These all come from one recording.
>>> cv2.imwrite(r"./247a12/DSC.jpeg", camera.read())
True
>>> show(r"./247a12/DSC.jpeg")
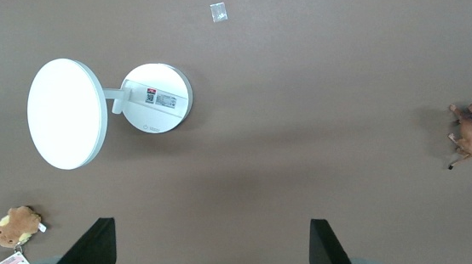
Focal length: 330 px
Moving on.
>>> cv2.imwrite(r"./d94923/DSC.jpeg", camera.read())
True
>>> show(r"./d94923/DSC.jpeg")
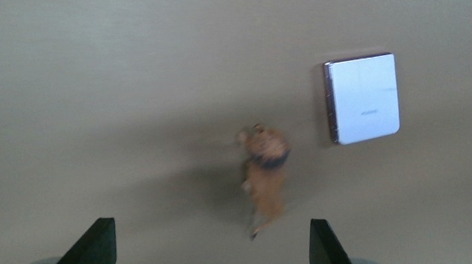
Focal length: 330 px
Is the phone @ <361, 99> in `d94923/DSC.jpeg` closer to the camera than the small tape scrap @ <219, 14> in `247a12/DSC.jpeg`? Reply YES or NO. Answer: YES
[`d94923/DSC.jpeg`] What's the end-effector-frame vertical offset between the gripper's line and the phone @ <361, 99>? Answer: up 5.0cm
